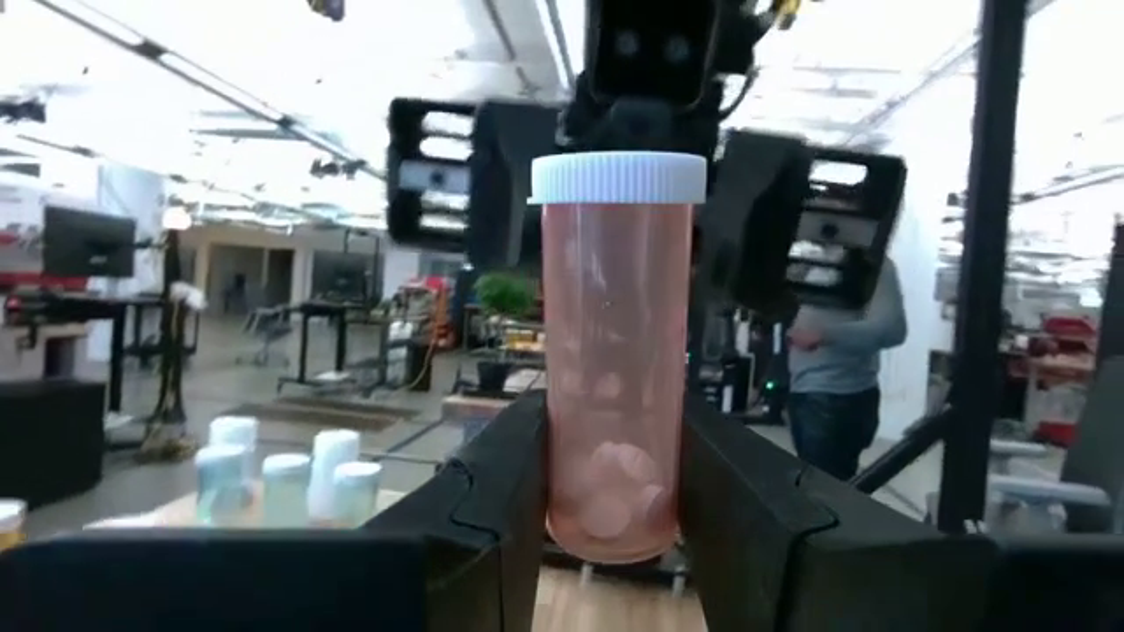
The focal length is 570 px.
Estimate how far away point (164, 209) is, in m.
4.868
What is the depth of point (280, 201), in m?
5.112
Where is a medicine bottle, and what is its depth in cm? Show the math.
Position in the image: (622, 351)
Opposite edges: (617, 151), (617, 562)
Size in pixels = 562 - 151 = 411 px
Actual size ≈ 6.3 cm
Distance from the camera = focal length × actual size / size in pixels = 570 × 6.3 / 411 = 8.7 cm
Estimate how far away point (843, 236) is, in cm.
20.0
